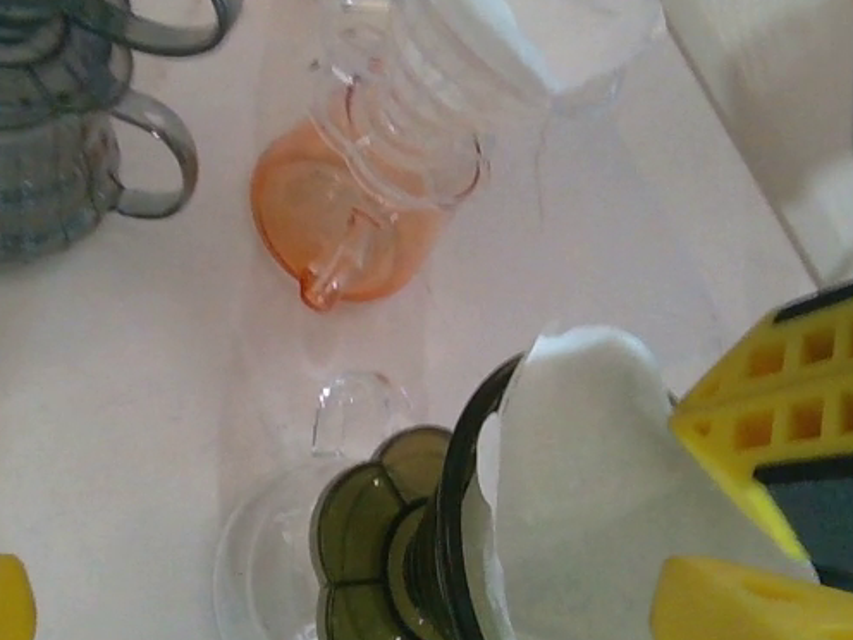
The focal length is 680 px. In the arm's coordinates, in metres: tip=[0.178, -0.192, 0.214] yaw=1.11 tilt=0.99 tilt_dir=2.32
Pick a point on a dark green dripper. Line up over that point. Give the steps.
Dark green dripper: pixel (367, 580)
Going straight down, the gripper lands at: (95, 636)
Offset right in the picture: about 0.062 m
Offset up in the picture: about 0.014 m
Picture right, in the arm's axes = (cos(yaw), sin(yaw)) = (cos(1.11), sin(1.11)) = (0.445, 0.896)
Picture up, in the arm's axes = (-sin(yaw), cos(yaw)) = (-0.896, 0.445)
Move = offset right * picture right + offset up * picture up = 0.062 * (0.445, 0.896) + 0.014 * (-0.896, 0.445) = (0.015, 0.062) m
New position = tip + move = (0.178, -0.192) + (0.015, 0.062) = (0.193, -0.130) m
Length of the move = sqrt(0.015^2 + 0.062^2) = 0.064 m
Already lined up (within 0.02 m)? 0.064 >= 0.02, so no
